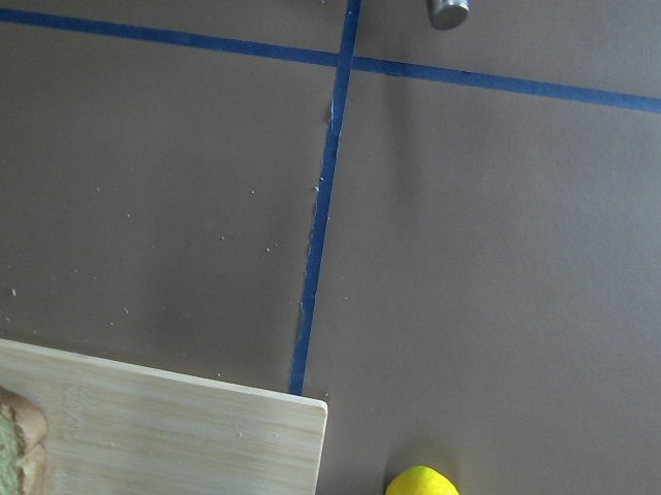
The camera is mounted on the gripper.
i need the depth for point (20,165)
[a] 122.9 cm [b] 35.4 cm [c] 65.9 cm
[b] 35.4 cm
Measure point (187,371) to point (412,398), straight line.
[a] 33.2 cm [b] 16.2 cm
[b] 16.2 cm
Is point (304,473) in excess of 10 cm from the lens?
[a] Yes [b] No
[a] Yes
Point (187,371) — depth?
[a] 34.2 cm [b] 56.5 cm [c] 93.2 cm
[a] 34.2 cm
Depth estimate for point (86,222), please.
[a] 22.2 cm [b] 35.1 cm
[b] 35.1 cm
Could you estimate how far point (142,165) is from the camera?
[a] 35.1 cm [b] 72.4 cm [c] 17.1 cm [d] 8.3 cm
[a] 35.1 cm
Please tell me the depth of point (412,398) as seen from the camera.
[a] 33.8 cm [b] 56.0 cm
[a] 33.8 cm
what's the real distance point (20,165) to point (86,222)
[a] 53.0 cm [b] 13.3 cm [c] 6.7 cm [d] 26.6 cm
[c] 6.7 cm
